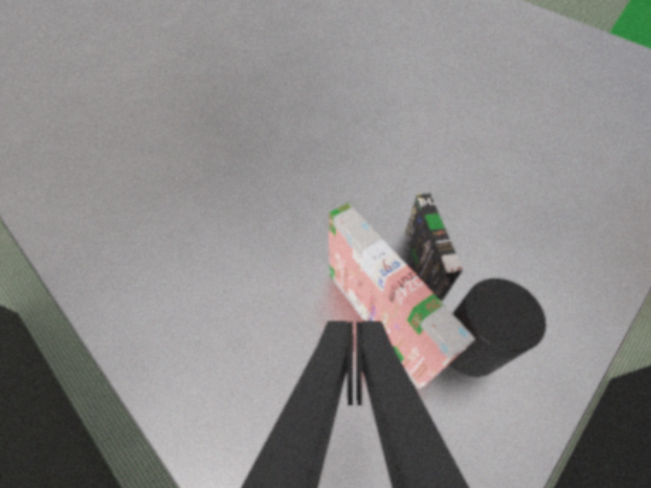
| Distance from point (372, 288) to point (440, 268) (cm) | 6.3 |
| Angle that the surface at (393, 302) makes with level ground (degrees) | 90 |
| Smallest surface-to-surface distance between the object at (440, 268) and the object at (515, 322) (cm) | 1.6 |
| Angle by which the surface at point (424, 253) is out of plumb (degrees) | 0 |
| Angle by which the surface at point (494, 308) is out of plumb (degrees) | 90 |
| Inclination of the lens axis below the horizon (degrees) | 54 |
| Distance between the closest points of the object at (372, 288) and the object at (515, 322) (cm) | 1.7 |
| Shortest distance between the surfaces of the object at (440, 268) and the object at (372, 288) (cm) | 4.1 |
